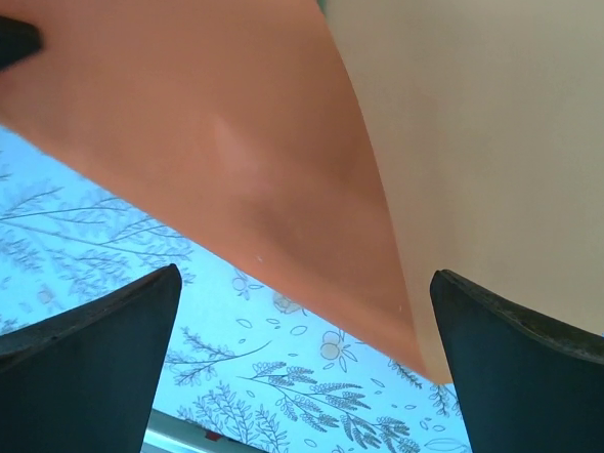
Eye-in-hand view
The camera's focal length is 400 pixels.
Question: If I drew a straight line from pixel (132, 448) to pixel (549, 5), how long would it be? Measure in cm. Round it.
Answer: 24 cm

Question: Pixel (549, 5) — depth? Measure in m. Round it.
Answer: 0.18 m

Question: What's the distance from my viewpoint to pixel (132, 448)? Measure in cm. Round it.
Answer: 11 cm

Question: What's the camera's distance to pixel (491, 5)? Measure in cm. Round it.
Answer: 19 cm

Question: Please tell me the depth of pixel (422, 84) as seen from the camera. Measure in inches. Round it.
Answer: 8 in

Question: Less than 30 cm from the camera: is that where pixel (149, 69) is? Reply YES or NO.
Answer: YES

